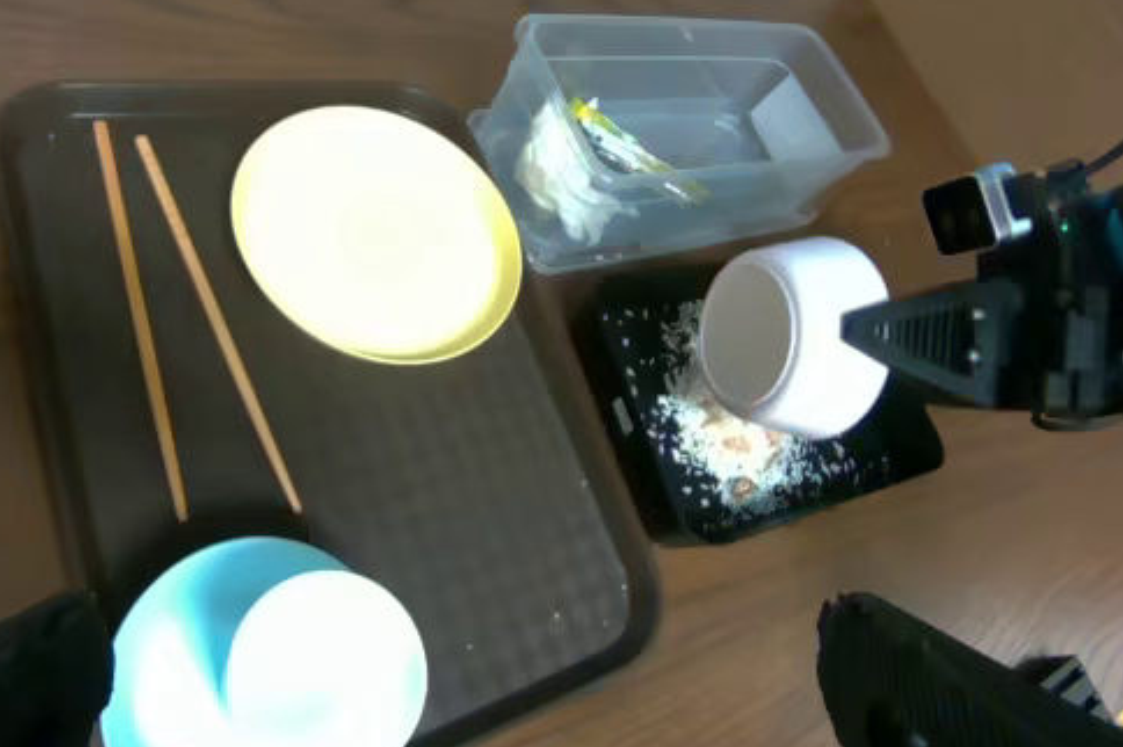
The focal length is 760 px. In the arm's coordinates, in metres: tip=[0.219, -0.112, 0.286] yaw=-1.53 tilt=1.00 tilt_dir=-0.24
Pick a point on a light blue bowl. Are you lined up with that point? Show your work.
Light blue bowl: pixel (163, 722)
Where the gripper would land, going straight down: (218, 714)
Offset right in the picture ≈ -0.014 m
Offset up in the picture ≈ -0.001 m
Picture right, in the arm's axes = (cos(yaw), sin(yaw)) = (cos(-1.53), sin(-1.53)) = (0.041, -0.999)
Picture up, in the arm's axes = (-sin(yaw), cos(yaw)) = (0.999, 0.041)
Move = offset right × picture right + offset up × picture up = -0.014 × (0.041, -0.999) + (-0.001) × (0.999, 0.041) = (-0.002, 0.014) m
New position = tip + move = (0.219, -0.112) + (-0.002, 0.014) = (0.217, -0.098) m
Distance to move = √((-0.002)² + 0.014²) = 0.014 m
Lined up (within 0.02 m)? 0.014 < 0.02, so yes
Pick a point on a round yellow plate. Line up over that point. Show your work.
Round yellow plate: pixel (374, 228)
Where the gripper would land, going straight down: (218, 714)
Offset right in the picture ≈ 0.062 m
Offset up in the picture ≈ 0.287 m
Picture right, in the arm's axes = (cos(yaw), sin(yaw)) = (cos(-1.53), sin(-1.53)) = (0.041, -0.999)
Picture up, in the arm's axes = (-sin(yaw), cos(yaw)) = (0.999, 0.041)
Move = offset right × picture right + offset up × picture up = 0.062 × (0.041, -0.999) + 0.287 × (0.999, 0.041) = (0.289, -0.050) m
New position = tip + move = (0.219, -0.112) + (0.289, -0.050) = (0.508, -0.162) m
Distance to move = √(0.289² + (-0.050)²) = 0.293 m
Already lined up (within 0.02 m)? 0.293 ≥ 0.02, so no
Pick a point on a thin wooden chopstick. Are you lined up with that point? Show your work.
Thin wooden chopstick: pixel (142, 142)
Where the gripper would land, going straight down: (218, 714)
Offset right in the picture ≈ -0.082 m
Offset up in the picture ≈ 0.306 m
Picture right, in the arm's axes = (cos(yaw), sin(yaw)) = (cos(-1.53), sin(-1.53)) = (0.041, -0.999)
Picture up, in the arm's axes = (-sin(yaw), cos(yaw)) = (0.999, 0.041)
Move = offset right × picture right + offset up × picture up = -0.082 × (0.041, -0.999) + 0.306 × (0.999, 0.041) = (0.302, 0.094) m
New position = tip + move = (0.219, -0.112) + (0.302, 0.094) = (0.521, -0.018) m
Distance to move = √(0.302² + 0.094²) = 0.316 m
Lined up (within 0.02 m)? 0.316 ≥ 0.02, so no
